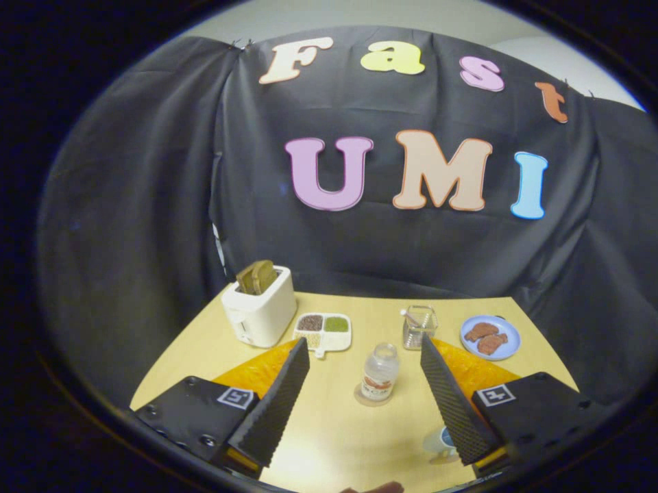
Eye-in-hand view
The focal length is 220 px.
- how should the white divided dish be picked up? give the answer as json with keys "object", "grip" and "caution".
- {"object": "white divided dish", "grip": "hold it by the rim or the small tab and keep it level", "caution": "don't tilt it or the contents may spill and mix"}
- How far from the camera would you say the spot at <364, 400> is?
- Estimated at 35.1 cm.
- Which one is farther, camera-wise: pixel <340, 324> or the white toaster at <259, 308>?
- The farther one is pixel <340, 324>.
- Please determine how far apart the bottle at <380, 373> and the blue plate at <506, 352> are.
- About 39.4 cm.
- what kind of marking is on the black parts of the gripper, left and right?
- black and white square tags
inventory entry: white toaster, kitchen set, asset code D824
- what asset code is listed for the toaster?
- the toaster's asset code is D824.
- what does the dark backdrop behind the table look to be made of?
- it looks like black fabric, with creases and folds showing.
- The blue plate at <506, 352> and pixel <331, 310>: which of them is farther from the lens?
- I think pixel <331, 310>.
